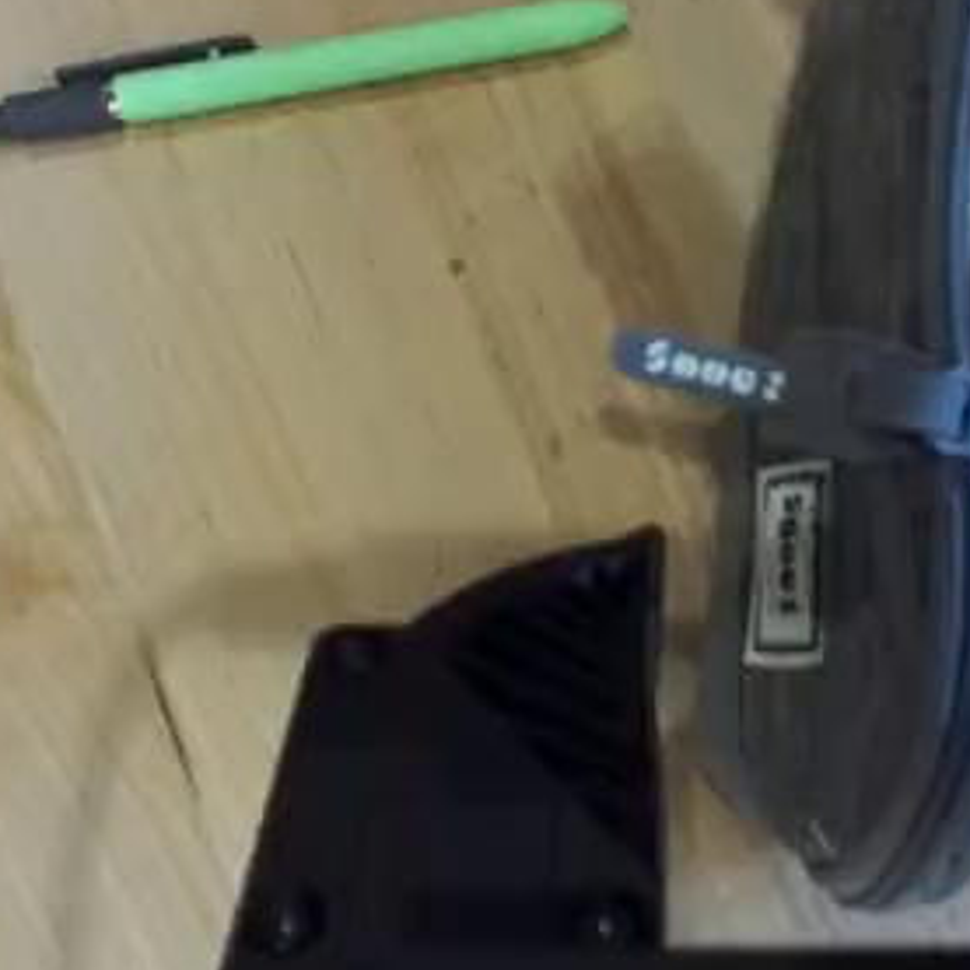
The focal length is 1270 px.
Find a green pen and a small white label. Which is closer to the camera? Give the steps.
Green pen: at (197, 78), depth ~ 28.1 cm
Small white label: at (789, 485), depth ~ 22.6 cm
Comparison: 22.6 < 28.1
Answer: small white label
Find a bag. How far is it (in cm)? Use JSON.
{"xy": [950, 555], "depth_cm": 18.1}
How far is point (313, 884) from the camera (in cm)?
11.1
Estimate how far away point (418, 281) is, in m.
0.283
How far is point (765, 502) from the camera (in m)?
0.231
